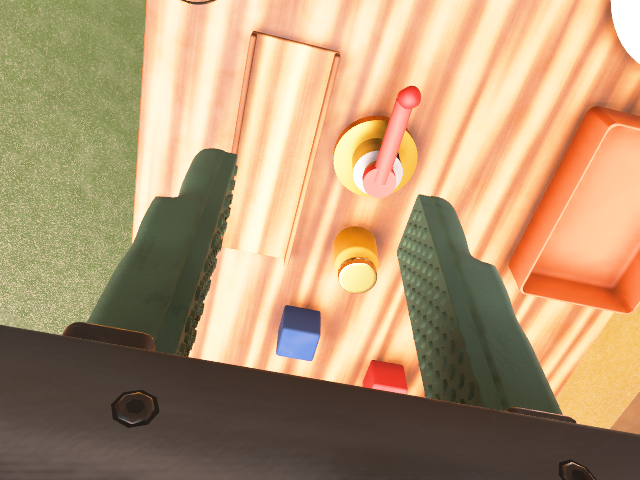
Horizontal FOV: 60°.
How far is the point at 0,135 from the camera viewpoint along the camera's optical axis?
1.387 m

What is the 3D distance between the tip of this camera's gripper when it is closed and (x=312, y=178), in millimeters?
489

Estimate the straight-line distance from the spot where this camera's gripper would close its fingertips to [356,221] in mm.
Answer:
518

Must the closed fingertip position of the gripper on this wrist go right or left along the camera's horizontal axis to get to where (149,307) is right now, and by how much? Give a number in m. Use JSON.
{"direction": "left", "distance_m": 0.028}

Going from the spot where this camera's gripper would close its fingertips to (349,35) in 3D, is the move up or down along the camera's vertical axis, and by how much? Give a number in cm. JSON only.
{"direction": "up", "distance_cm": 19.4}

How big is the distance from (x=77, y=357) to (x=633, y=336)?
1.972 meters

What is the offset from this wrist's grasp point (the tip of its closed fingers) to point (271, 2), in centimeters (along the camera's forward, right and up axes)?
(38.3, -4.7, 22.0)

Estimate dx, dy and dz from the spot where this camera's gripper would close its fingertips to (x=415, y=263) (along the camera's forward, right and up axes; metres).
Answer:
(-0.015, 0.023, -0.015)

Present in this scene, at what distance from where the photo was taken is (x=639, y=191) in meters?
0.640

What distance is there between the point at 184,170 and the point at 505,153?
36.4 centimetres

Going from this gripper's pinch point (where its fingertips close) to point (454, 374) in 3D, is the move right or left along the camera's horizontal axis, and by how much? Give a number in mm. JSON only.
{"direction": "right", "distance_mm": 24}

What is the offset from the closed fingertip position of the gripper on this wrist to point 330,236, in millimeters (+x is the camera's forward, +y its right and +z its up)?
(528, 13, -5)

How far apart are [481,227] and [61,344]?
0.651m

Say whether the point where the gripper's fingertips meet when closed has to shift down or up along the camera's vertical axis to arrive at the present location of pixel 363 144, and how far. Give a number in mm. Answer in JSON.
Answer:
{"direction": "up", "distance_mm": 92}

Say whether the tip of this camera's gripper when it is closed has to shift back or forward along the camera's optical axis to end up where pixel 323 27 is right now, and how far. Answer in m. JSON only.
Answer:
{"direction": "forward", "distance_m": 0.395}

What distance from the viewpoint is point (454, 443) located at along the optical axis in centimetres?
6.4

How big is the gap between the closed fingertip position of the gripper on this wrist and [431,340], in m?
0.052

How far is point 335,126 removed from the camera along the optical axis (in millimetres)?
604

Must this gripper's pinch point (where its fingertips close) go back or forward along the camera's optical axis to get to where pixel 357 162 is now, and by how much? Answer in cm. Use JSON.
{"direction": "forward", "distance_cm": 42.0}

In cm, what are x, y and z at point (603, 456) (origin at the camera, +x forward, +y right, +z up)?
(6.8, 3.5, -2.6)
